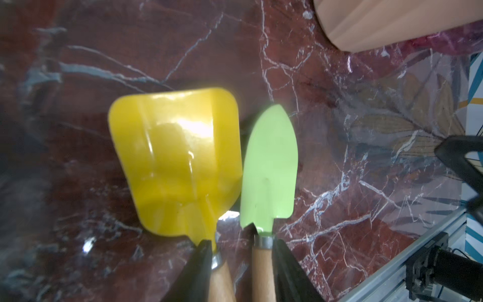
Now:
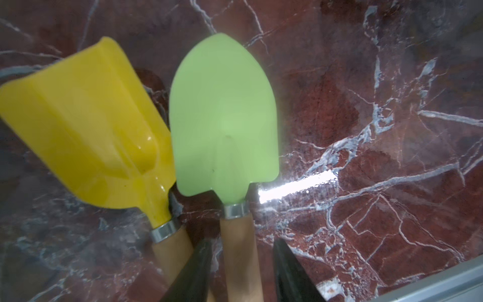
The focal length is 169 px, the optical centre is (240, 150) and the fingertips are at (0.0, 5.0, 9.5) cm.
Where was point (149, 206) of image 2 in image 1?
[203, 234]
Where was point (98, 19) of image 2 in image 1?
[192, 57]
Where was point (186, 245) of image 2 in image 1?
[228, 273]
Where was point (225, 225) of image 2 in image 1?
[263, 254]
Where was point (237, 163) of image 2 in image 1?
[271, 202]
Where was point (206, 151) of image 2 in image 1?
[253, 189]
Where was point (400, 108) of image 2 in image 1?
[352, 177]
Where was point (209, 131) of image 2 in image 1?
[257, 173]
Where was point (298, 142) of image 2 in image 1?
[304, 190]
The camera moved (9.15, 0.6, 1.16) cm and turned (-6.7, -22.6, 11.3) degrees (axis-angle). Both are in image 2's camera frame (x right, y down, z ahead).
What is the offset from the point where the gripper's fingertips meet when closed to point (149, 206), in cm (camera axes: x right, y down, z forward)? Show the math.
Same point in image 1: (203, 234)
Lens distortion: small
Without the rotation = (203, 234) rotated by (6.7, 22.6, -11.3) degrees = (285, 210)
Parallax in x = 285 - 149 = 136 px
Pixels from centre = 285 - 240 = 45 px
Depth = (focal length * move right - pixels from centre * move ahead) / parallax = (169 * 9.15 - 45 * 1.16) / 136 = (1546.35 - 52.2) / 136 = 1494.15 / 136 = 11.0 cm
Right of the camera ≈ -6.0 cm
Down from the camera ≈ 3.4 cm
From the fingertips = (right, down, depth) - fingertips = (-6.0, 3.4, 11.0) - (0.0, 5.0, 9.5) = (-6.0, -1.6, 1.5) cm
Between the fingers? no
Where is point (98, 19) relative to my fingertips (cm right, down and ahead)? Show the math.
Same point in image 1: (192, 57)
Lens distortion: small
Without the rotation = (192, 57) rotated by (6.7, 22.6, -11.3) degrees = (239, 41)
Parallax in x = 239 - 98 = 141 px
Pixels from centre = 239 - 240 = -1 px
Depth = (focal length * move right - pixels from centre * move ahead) / parallax = (169 * 9.15 - (-1) * 1.16) / 141 = (1546.35 - (-1.16)) / 141 = 1547.51 / 141 = 11.0 cm
Right of the camera ≈ -9.3 cm
Down from the camera ≈ -8.0 cm
From the fingertips = (right, down, depth) - fingertips = (-9.3, -8.0, 11.0) - (0.0, 5.0, 9.5) = (-9.3, -13.0, 1.5) cm
Between the fingers? no
